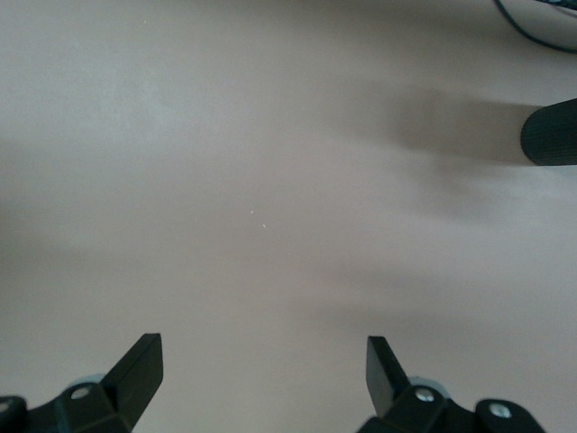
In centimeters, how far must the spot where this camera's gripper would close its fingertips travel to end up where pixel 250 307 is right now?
43.9

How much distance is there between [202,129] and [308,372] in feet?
1.47

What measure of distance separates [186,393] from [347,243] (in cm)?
38.5

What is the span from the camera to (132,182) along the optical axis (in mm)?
558

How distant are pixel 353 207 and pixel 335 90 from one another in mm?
189

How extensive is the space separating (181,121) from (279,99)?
15.9 centimetres

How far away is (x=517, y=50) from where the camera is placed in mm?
549

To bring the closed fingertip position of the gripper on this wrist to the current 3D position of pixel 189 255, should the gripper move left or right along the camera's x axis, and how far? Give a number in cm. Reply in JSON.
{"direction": "left", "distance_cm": 15.6}

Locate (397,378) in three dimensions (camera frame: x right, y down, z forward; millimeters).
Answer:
(35, 53, 115)

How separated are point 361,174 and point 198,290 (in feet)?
1.08

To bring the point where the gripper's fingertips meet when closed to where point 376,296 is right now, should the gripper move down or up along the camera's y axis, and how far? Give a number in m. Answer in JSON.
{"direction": "down", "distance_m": 0.073}

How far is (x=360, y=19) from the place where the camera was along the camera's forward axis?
0.54 meters

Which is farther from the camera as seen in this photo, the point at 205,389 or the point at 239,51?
the point at 205,389

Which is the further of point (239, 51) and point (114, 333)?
point (114, 333)

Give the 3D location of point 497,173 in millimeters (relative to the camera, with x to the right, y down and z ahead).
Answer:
(341, -73, 572)

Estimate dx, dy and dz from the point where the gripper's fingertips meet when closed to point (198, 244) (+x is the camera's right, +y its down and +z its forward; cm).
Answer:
(-14.0, -1.7, 40.9)

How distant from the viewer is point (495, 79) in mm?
554

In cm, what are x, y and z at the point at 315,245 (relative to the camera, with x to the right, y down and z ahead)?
(4.2, 4.6, 57.9)

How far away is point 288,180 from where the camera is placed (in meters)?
0.56

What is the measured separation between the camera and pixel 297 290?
587 mm

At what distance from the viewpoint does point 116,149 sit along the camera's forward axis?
55.1 cm

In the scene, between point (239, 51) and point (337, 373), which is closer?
point (239, 51)

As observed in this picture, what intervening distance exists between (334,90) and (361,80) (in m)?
0.04

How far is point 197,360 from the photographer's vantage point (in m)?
0.60

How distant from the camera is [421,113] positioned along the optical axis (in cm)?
55.7
